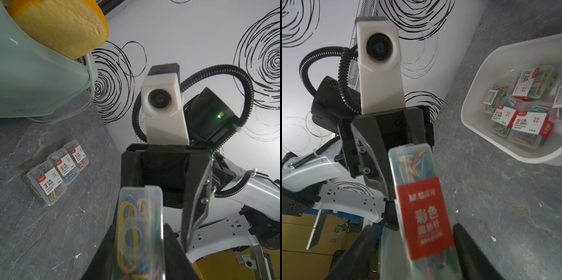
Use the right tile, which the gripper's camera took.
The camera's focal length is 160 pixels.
Prompt: Depth estimate for point (530, 35), please.
Response: ~353 mm

Prompt: Does the white storage box at pixel (557, 155) sit beyond the 300 mm mark from the camera?
Response: no

Prompt: Point (516, 56) — depth?
Response: ~309 mm

Prompt: Find the depth of point (528, 43).
Response: ~263 mm

